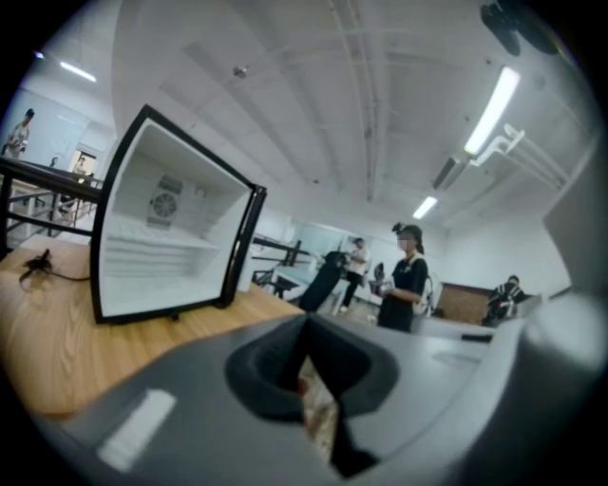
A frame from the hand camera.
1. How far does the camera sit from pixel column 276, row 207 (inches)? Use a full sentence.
Looking through the camera, pixel column 276, row 207 is about 189.3 in away.
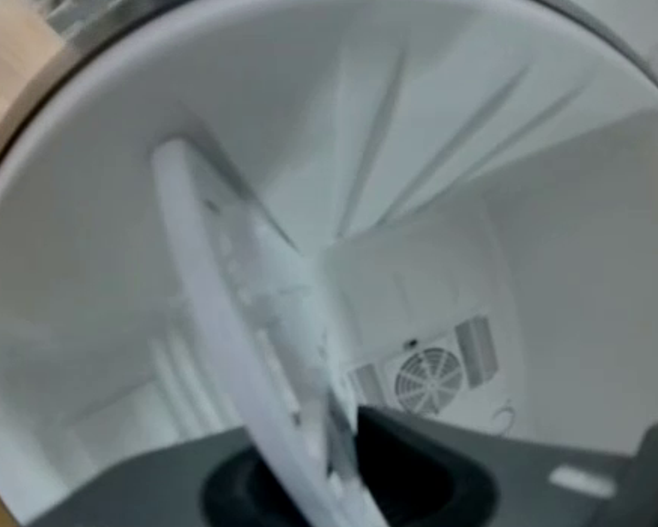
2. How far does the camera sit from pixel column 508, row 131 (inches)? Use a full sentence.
Looking through the camera, pixel column 508, row 131 is about 3.0 in away.
